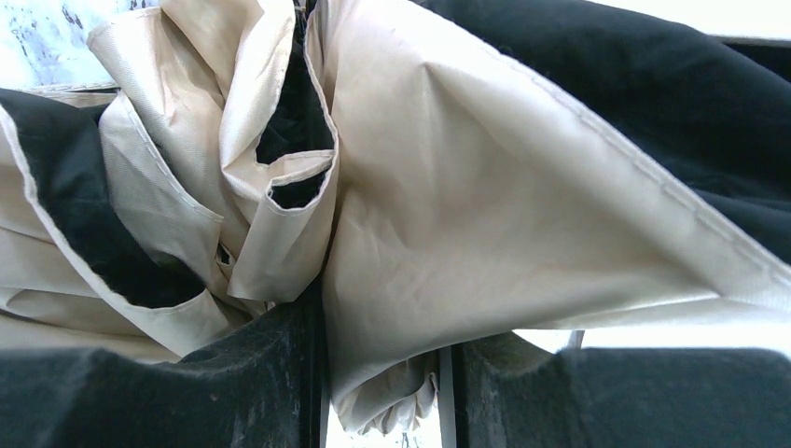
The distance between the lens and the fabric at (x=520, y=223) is 7.8 centimetres.
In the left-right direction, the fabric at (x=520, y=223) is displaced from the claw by 2.9 centimetres right.
